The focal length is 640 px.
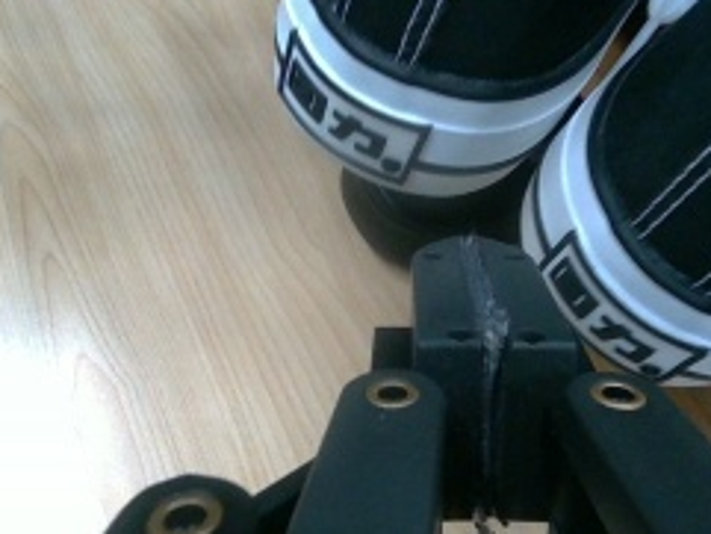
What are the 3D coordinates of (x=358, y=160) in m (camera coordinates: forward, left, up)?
(0.229, -0.002, 0.038)

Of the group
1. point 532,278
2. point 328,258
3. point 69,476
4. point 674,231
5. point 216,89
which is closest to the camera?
point 532,278

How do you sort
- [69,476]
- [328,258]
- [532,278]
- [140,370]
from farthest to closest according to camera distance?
[328,258]
[140,370]
[69,476]
[532,278]

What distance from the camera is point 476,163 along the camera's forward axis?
22.5 centimetres

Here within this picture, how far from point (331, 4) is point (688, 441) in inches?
6.94

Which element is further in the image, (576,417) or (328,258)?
(328,258)

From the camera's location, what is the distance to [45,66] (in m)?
0.39

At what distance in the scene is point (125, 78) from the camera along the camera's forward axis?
15.50 inches

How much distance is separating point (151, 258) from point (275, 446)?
0.12 meters

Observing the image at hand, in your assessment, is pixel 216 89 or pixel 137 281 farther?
pixel 216 89

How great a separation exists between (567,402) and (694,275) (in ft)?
0.47

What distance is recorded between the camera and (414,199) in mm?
318

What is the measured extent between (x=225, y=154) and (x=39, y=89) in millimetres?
114

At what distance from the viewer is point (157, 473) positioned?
0.30 meters

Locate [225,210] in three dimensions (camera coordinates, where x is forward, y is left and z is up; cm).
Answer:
(36.1, 7.1, 3.1)

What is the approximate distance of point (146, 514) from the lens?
5.9 centimetres

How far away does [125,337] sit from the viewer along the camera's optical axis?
0.33 m

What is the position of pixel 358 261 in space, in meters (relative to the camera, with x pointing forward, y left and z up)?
(0.356, -0.002, 0.003)

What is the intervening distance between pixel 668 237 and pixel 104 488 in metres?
0.26

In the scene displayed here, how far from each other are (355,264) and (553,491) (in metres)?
0.28

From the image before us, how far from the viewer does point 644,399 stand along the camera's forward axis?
0.07 metres

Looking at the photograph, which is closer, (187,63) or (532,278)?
(532,278)

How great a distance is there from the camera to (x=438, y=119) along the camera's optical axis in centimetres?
20.8
